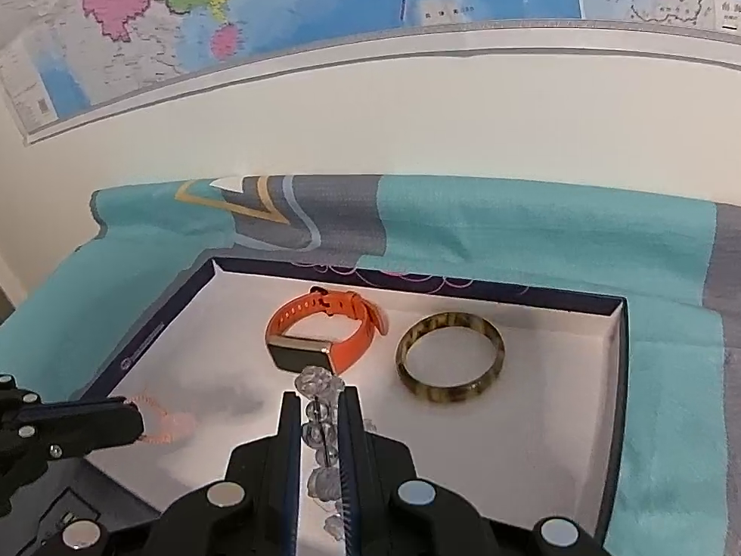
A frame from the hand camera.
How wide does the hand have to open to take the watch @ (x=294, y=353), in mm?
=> 68 mm
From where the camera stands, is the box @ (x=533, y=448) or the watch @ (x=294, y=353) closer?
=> the box
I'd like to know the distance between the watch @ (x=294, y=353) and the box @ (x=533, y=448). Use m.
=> 0.142 m
